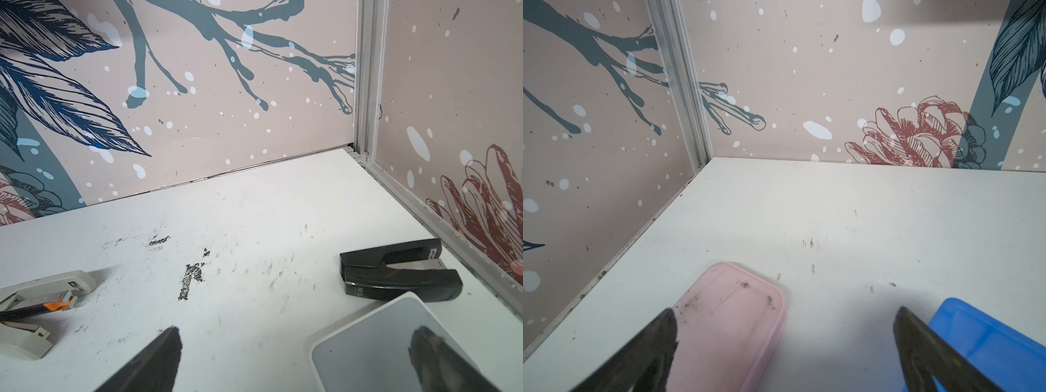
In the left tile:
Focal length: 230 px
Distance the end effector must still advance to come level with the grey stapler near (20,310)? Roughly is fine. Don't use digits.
ten centimetres

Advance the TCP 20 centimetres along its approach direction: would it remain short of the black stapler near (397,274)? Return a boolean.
false

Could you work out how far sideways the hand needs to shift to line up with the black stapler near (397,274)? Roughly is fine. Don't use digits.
right by nine centimetres

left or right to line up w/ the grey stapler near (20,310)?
left

